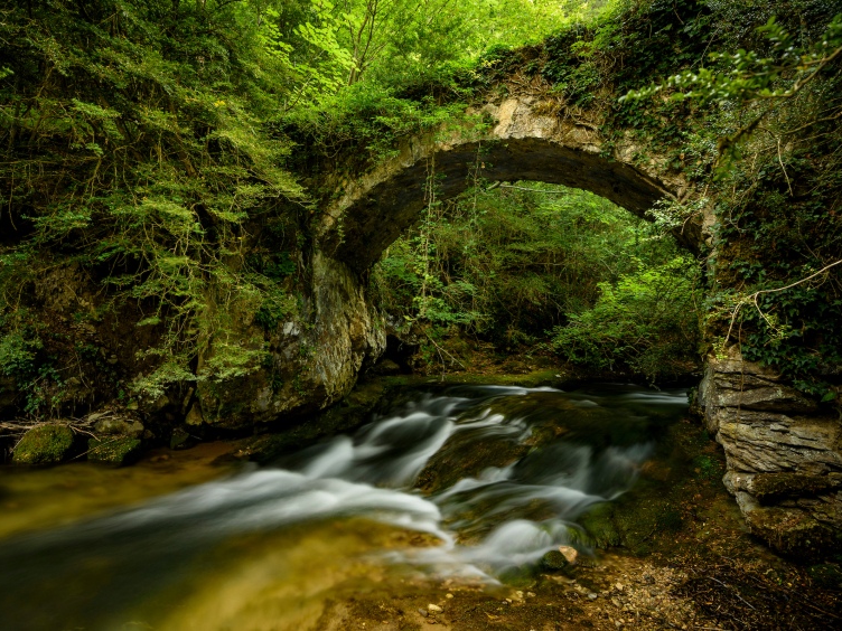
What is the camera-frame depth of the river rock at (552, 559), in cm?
314.5
